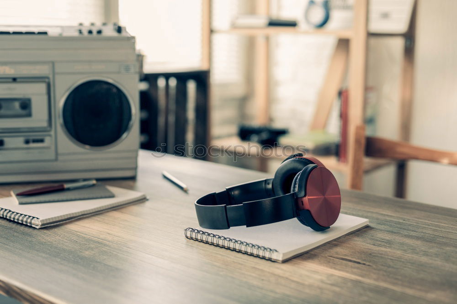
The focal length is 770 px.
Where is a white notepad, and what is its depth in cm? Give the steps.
Pixel: (276, 237)
Endpoints: (187, 237), (368, 223)
Size in the image = sqrt((368 - 187)^2 + (237 - 223)^2) = 182 px
Real size: about 23.2 cm
Distance from the camera = focal length * real size / size in the image = 770 * 23.2 / 182 = 98.2 cm
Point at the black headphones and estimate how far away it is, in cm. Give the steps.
Pixel: (276, 198)
Endpoints: (196, 212), (339, 187)
Size in the image = sqrt((339 - 196)^2 + (212 - 187)^2) = 145 px
Real size: about 18.8 cm
Distance from the camera = focal length * real size / size in the image = 770 * 18.8 / 145 = 99.8 cm
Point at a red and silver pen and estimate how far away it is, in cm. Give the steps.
Pixel: (59, 187)
Endpoints: (16, 194), (96, 182)
Size in the image = sqrt((96 - 16)^2 + (194 - 182)^2) = 81 px
Real size: about 12.5 cm
Distance from the camera = focal length * real size / size in the image = 770 * 12.5 / 81 = 118.8 cm
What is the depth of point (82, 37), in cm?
126.9
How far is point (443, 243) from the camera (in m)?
0.99
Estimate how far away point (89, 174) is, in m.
1.29
